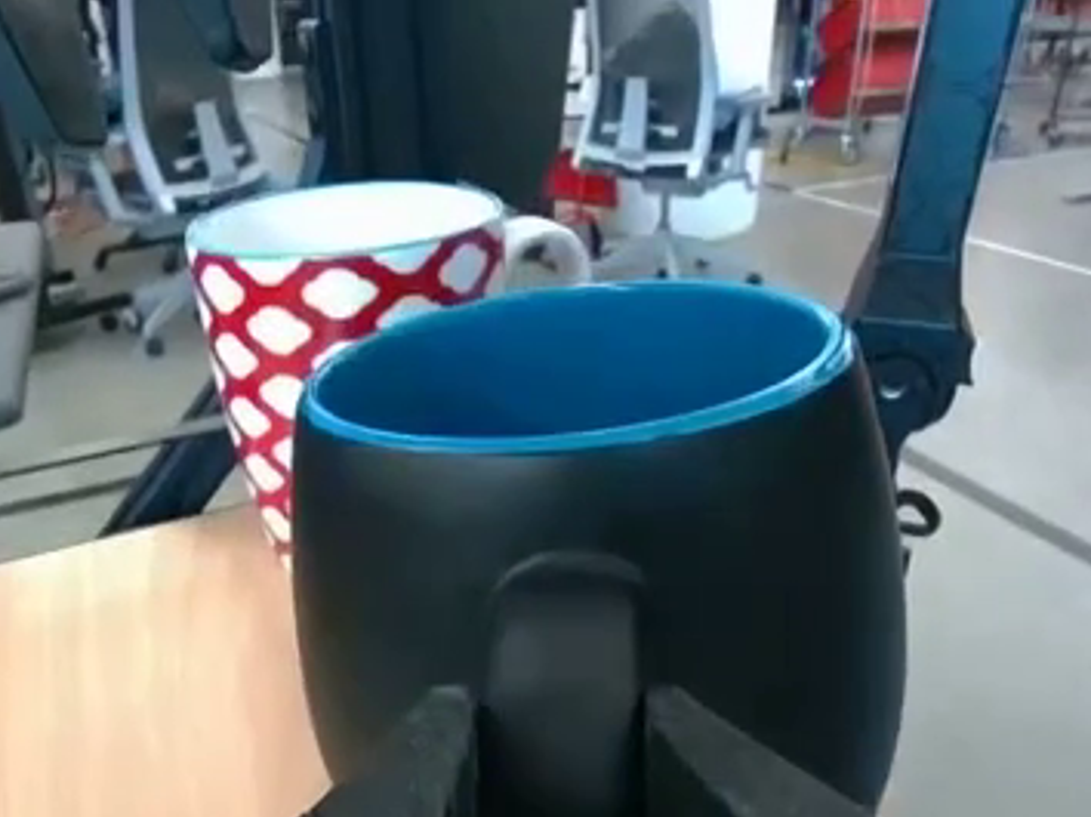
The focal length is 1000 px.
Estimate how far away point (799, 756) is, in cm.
13.9
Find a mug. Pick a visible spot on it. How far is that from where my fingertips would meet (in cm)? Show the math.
Where the fingertips would meet: at (558, 730), depth ≈ 11.0 cm
Mug: at (596, 482), depth ≈ 12.4 cm
Forward = object depth − fingertip depth = 12.4 − 11.0 = 1.4 cm
Right of the fingertips ≈ 0.6 cm
Down from the fingertips ≈ -2.8 cm
Distance = √(forward² + right² + down²) = √(1.4² + 0.6² + (-2.8)²) = 3.2 cm
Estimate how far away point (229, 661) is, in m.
0.275
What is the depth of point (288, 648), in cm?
27.9
